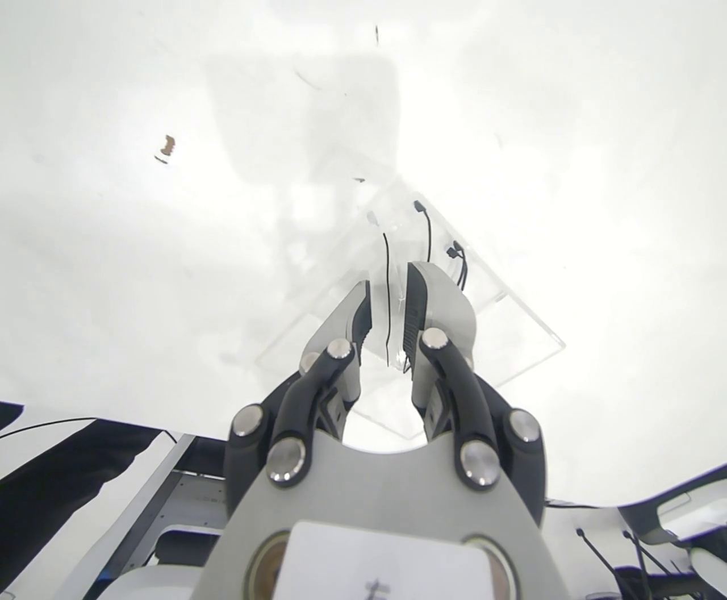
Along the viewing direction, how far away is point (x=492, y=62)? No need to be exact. Approximately 91 millimeters.
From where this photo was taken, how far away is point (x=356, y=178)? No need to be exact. 109 millimeters, roughly.
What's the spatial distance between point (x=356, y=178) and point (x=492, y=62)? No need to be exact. Straight line: 64 millimeters.
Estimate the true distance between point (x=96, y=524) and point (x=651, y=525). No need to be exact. I'd say 3227 millimeters.
